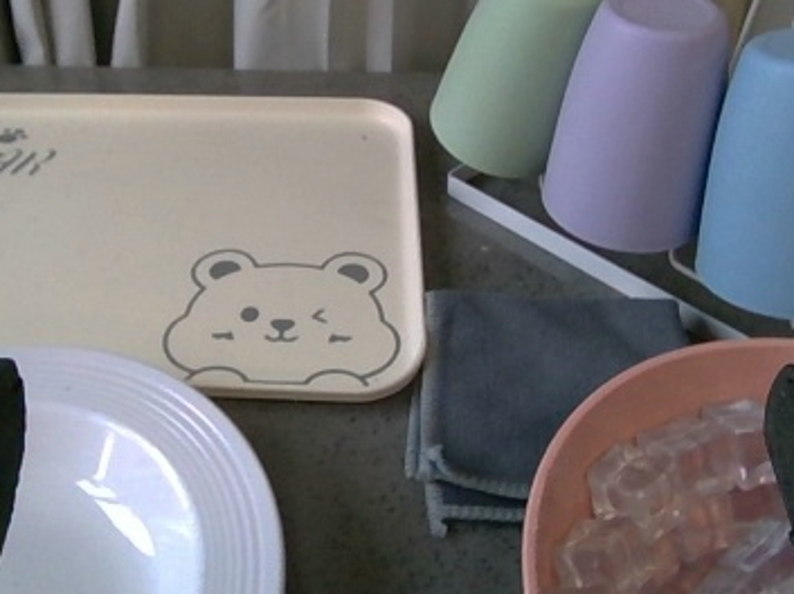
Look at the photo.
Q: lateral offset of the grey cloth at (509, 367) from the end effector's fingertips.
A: Right: 8 centimetres.
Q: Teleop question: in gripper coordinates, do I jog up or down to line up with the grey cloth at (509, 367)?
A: Down.
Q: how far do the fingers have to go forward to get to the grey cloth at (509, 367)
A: 24 centimetres.
